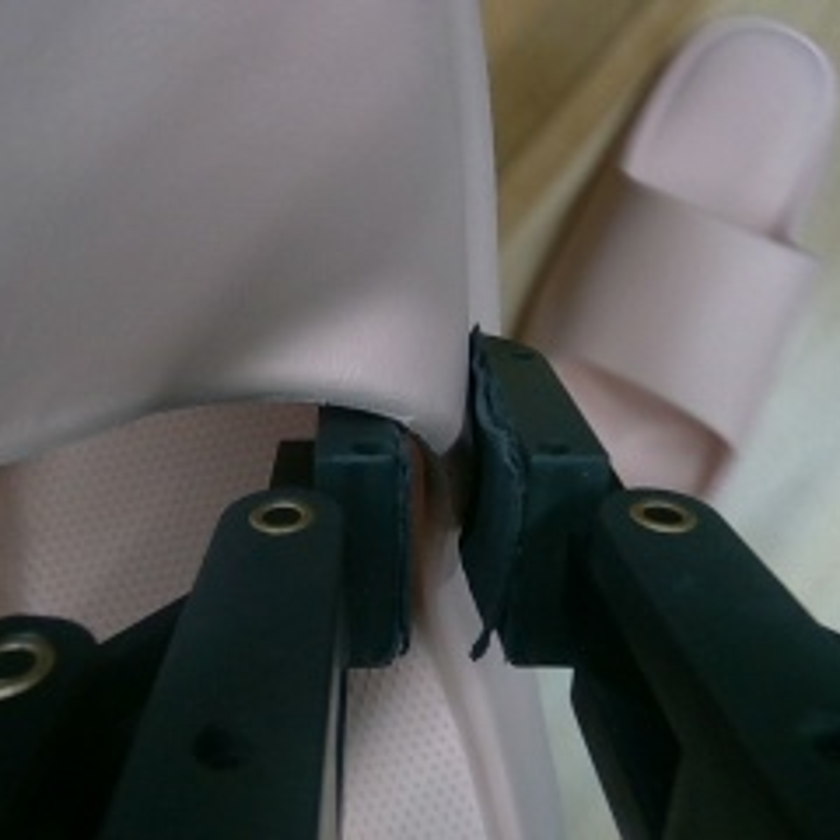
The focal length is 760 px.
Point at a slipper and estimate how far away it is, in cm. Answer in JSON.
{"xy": [673, 288], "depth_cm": 30.2}
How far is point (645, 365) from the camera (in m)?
0.31
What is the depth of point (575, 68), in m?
0.39
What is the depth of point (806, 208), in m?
0.35
